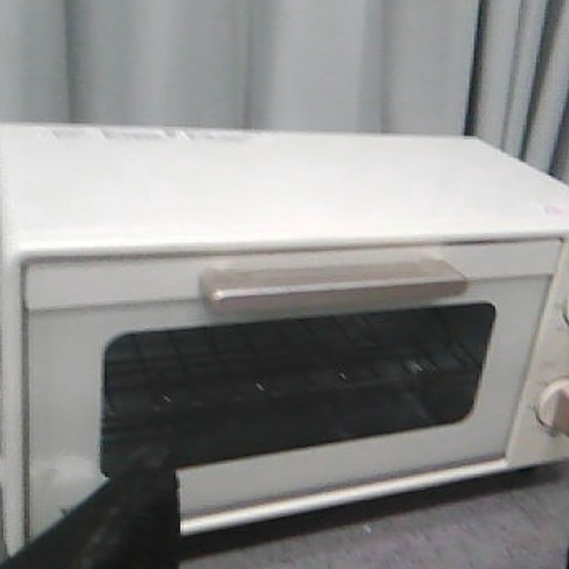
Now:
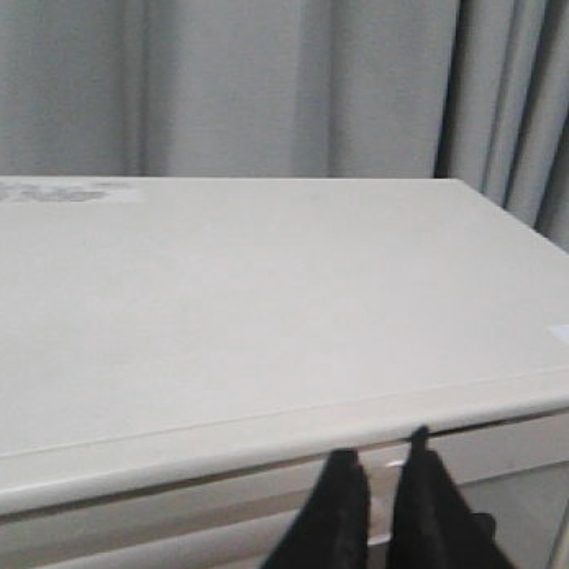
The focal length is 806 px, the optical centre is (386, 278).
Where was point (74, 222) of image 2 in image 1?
[240, 148]
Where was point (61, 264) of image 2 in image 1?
[241, 165]
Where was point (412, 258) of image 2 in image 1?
[445, 172]
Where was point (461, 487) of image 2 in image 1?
[474, 281]
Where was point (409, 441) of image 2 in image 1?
[444, 245]
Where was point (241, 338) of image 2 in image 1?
[349, 198]
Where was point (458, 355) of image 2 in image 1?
[472, 211]
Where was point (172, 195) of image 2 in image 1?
[292, 138]
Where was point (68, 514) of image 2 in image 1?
[278, 256]
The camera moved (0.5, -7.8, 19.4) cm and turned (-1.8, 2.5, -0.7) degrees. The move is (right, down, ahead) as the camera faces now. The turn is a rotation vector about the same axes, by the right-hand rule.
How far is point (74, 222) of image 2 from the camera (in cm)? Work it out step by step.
Same point in image 1: (240, 148)
Lens distortion: small
With the camera's turn undone = (240, 148) rotated by (1.8, -2.5, 0.7) degrees = (204, 119)
Parallax in x = 204 - 74 = 130 px
Pixels from centre = 204 - 386 = -182 px
Depth = (focal length * move right - pixels from centre * move ahead) / parallax = (806 * 0.5 - (-182) * 19.4) / 130 = (403 - (-3530.8)) / 130 = 3933.8 / 130 = 30.3 cm
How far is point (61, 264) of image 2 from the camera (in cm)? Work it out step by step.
Same point in image 1: (241, 165)
Lens distortion: small
With the camera's turn undone = (241, 165) rotated by (1.8, -2.5, 0.7) degrees = (205, 136)
Parallax in x = 205 - 61 = 144 px
Pixels from centre = 205 - 386 = -181 px
Depth = (focal length * move right - pixels from centre * move ahead) / parallax = (806 * 0.5 - (-181) * 19.4) / 144 = (403 - (-3511.4)) / 144 = 3914.4 / 144 = 27.2 cm
